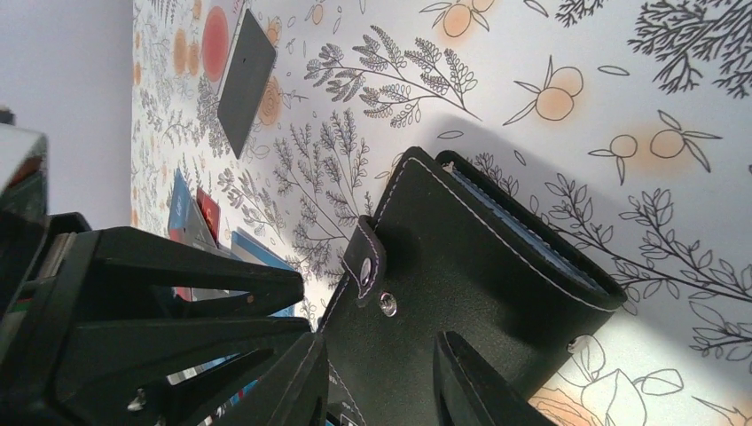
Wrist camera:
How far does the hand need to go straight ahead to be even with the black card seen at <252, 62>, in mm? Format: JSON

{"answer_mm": 188}

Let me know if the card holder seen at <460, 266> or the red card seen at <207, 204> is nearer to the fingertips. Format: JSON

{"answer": "card holder"}

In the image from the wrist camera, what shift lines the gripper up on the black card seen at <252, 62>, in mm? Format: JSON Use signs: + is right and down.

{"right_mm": -88, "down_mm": -56}

